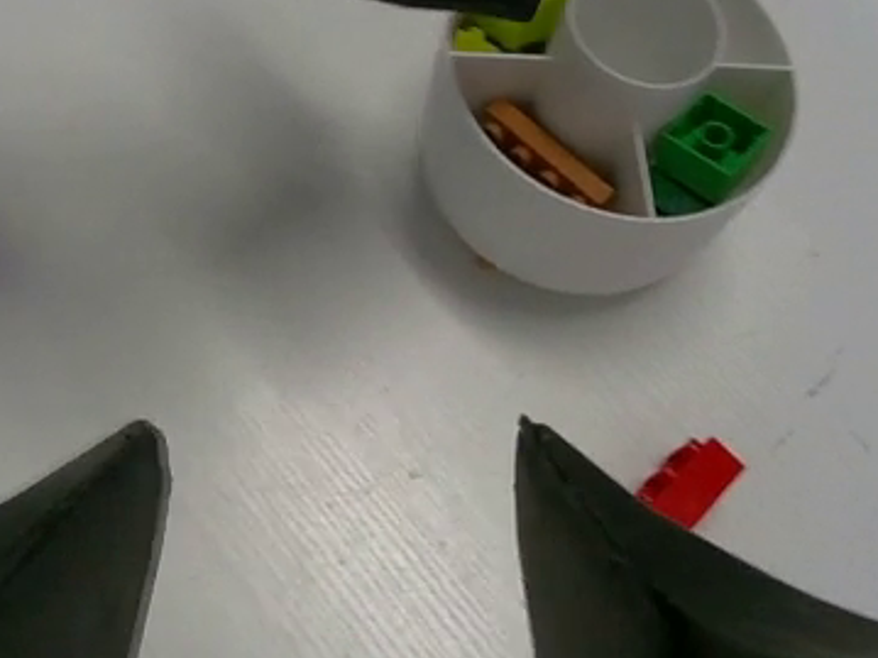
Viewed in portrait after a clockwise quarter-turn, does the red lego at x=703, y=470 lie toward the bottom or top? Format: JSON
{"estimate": "bottom"}

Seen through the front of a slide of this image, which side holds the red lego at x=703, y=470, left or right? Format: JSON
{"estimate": "right"}

